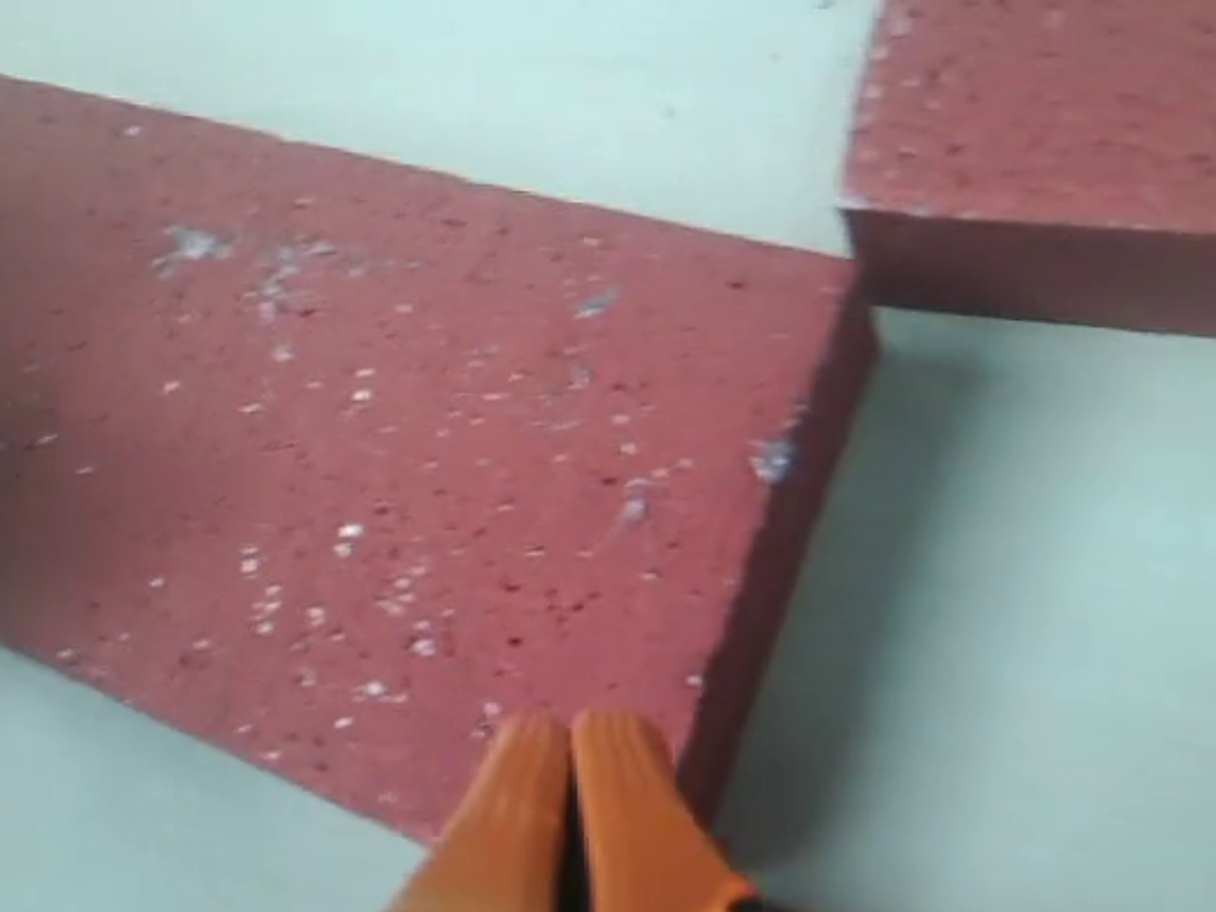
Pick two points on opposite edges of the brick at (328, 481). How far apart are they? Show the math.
Real size ~ 12.3 cm
Endpoints: (266, 767), (397, 167)
Size in the image = sqrt((397 - 266)**2 + (767 - 167)**2) = 614 px
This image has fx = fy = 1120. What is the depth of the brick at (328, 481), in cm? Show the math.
Depth = focal length * real size / size in the image = 1120 * 12.3 / 614 = 22.4 cm
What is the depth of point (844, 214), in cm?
20.1
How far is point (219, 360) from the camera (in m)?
0.239
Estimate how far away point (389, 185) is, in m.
0.232
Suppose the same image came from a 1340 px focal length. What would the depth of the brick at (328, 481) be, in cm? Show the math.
Depth = focal length * real size / size in the image = 1340 * 12.3 / 614 = 26.8 cm
